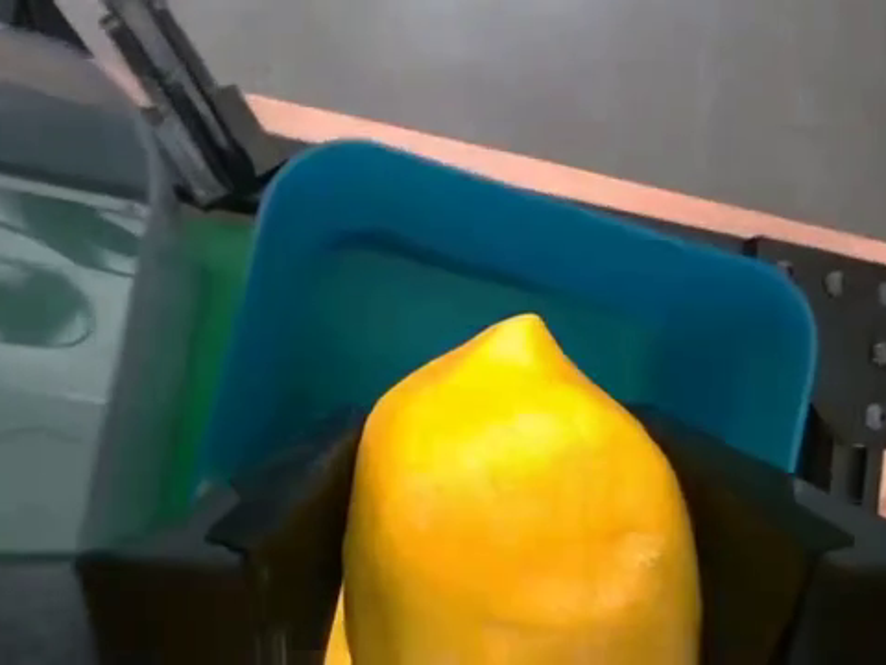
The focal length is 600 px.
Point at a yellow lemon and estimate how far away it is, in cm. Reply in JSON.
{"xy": [523, 499], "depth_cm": 7.2}
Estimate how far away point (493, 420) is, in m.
0.077
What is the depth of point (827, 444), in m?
0.209
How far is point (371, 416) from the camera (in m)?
0.090
